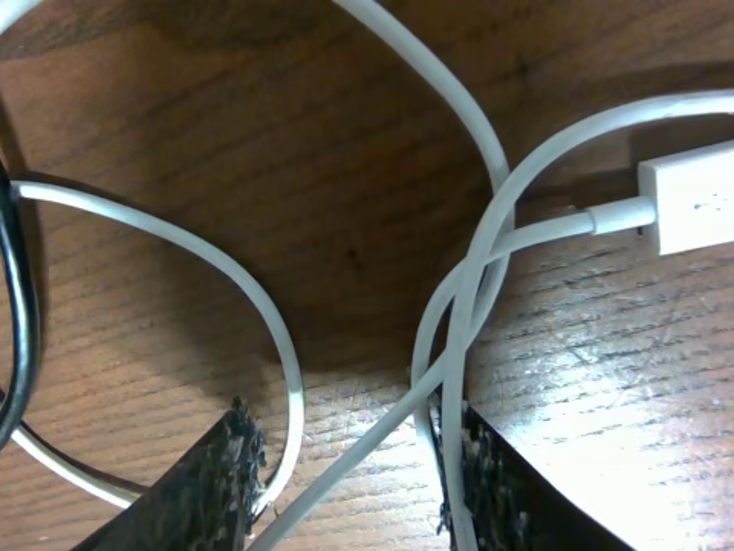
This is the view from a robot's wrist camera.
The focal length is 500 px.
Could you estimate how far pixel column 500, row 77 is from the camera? approximately 73 millimeters
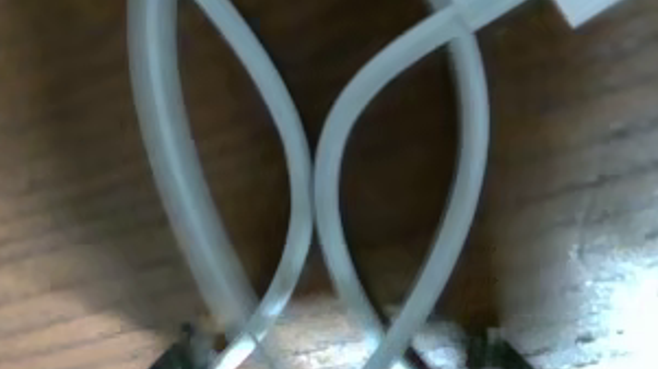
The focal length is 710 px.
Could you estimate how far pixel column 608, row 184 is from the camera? approximately 83 millimeters
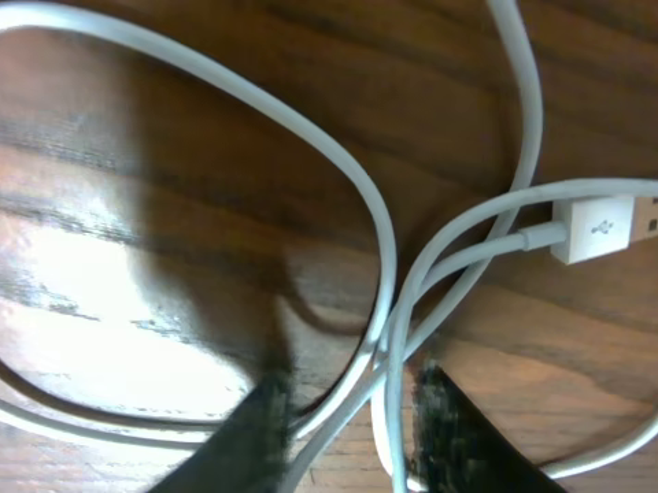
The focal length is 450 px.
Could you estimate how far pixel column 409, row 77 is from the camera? approximately 70 millimeters
